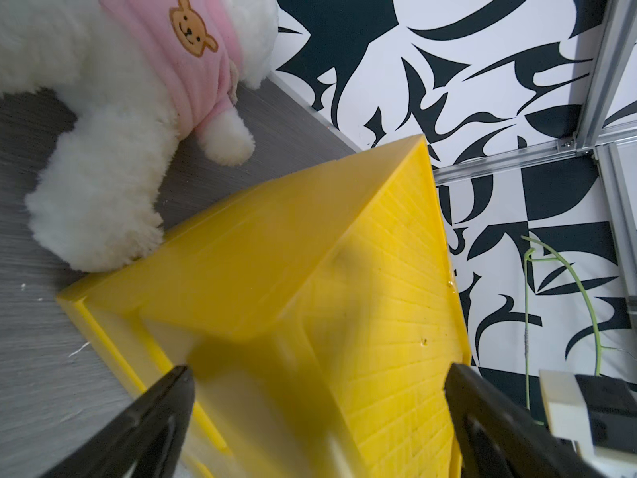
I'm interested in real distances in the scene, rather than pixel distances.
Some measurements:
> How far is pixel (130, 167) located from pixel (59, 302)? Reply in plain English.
Best guess: 10.8 centimetres.
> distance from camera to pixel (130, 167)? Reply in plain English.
The camera is 17.3 centimetres from pixel (130, 167).
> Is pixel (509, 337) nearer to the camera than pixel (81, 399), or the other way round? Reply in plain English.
Pixel (81, 399) is in front.
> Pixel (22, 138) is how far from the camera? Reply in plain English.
The camera is 18.4 centimetres from pixel (22, 138).
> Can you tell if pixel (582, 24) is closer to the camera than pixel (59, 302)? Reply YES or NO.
NO
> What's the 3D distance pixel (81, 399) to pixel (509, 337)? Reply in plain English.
roughly 78.4 centimetres
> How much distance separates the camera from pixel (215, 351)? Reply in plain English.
Approximately 8.9 centimetres.
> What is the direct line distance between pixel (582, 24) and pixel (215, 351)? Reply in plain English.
Approximately 57.6 centimetres.
